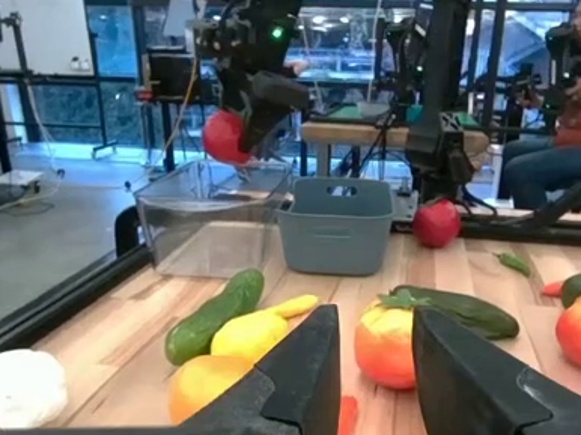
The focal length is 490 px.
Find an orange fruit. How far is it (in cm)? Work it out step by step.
Location: (208, 375)
Opposite edges: (168, 404), (234, 357)
Span in the image = sqrt((234 - 168)**2 + (404 - 357)**2) = 81 px
Actual span ~ 5.3 cm
Distance from the camera = focal length * actual span / span in the image = 490 * 5.3 / 81 = 32.1 cm
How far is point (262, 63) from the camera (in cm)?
53.2
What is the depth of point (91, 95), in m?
4.666
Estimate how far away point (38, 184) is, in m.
4.037
